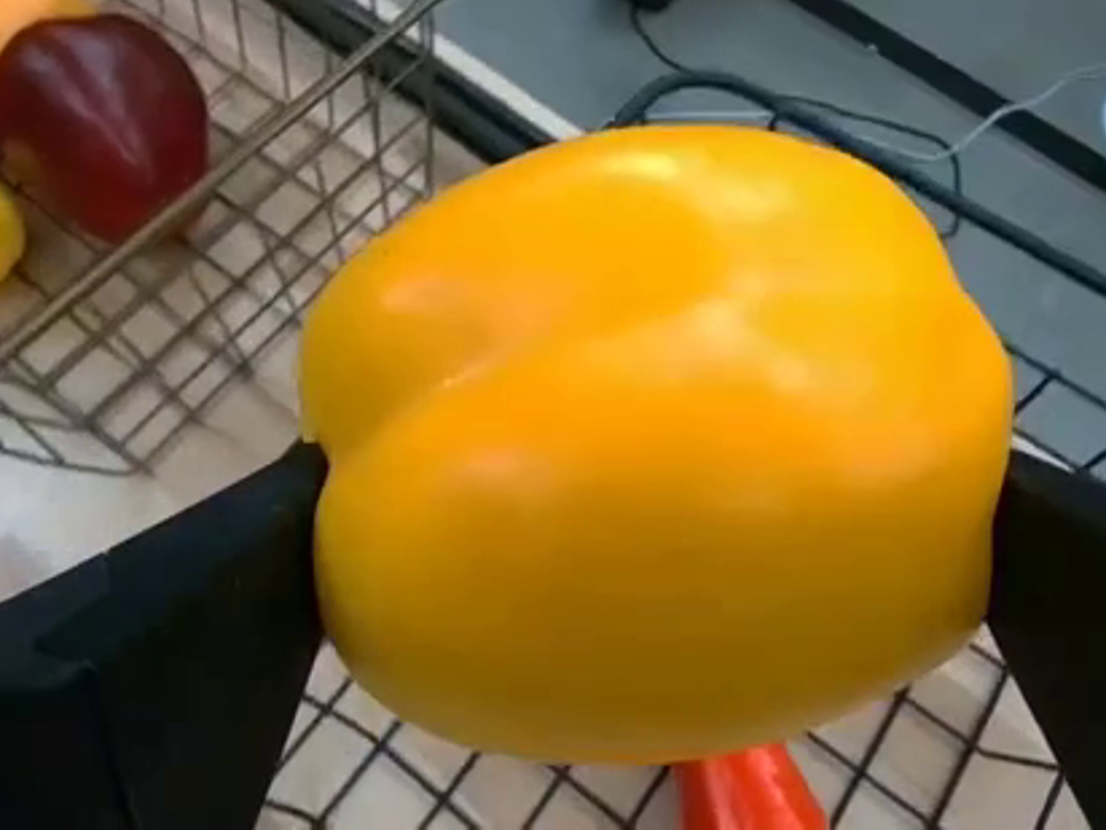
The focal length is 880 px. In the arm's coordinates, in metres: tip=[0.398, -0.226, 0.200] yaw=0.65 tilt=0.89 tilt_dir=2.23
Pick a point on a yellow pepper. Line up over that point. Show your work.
Yellow pepper: at (661, 441)
Where the gripper would land: (676, 489)
Offset right in the picture ≈ -0.003 m
Offset up in the picture ≈ -0.006 m, ignoring height (the point only appears above the landing spot because of the viewpoint)
Picture right, in the arm's axes = (cos(yaw), sin(yaw)) = (cos(0.65), sin(0.65)) = (0.796, 0.605)
Picture up, in the arm's axes = (-sin(yaw), cos(yaw)) = (-0.605, 0.796)
Move = offset right * picture right + offset up * picture up = -0.003 * (0.796, 0.605) + (-0.006) * (-0.605, 0.796) = (0.001, -0.007) m
Target = tip + move = (0.398, -0.226) + (0.001, -0.007) = (0.399, -0.233) m
Distance to move = sqrt(0.001^2 + (-0.007)^2) = 0.007 m
Lined up to begin with (within 0.02 m)? 0.007 < 0.02, so yes
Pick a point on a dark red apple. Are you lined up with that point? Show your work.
Dark red apple: at (100, 119)
Where the gripper would land: (676, 489)
Offset right in the picture ≈ -0.190 m
Offset up in the picture ≈ 0.187 m
Picture right, in the arm's axes = (cos(yaw), sin(yaw)) = (cos(0.65), sin(0.65)) = (0.796, 0.605)
Picture up, in the arm's axes = (-sin(yaw), cos(yaw)) = (-0.605, 0.796)
Move = offset right * picture right + offset up * picture up = -0.190 * (0.796, 0.605) + 0.187 * (-0.605, 0.796) = (-0.264, 0.034) m
Target = tip + move = (0.398, -0.226) + (-0.264, 0.034) = (0.134, -0.192) m
Distance to move = sqrt((-0.264)^2 + 0.034^2) = 0.266 m
Lined up (within 0.02 m)? 0.266 >= 0.02, so no
